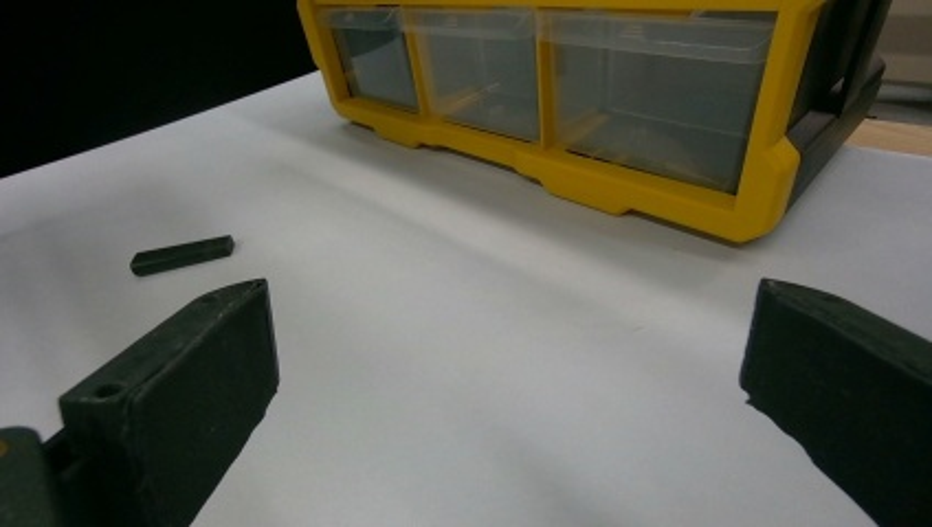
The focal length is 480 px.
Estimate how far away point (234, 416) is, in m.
0.073
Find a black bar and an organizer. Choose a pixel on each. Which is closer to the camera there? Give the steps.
Black bar: pixel (183, 258), depth: about 29.8 cm
Organizer: pixel (647, 198), depth: about 24.9 cm
Comparison: 24.9 < 29.8
Closer to the camera: organizer
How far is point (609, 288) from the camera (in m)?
0.228
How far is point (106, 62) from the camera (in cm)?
65.6
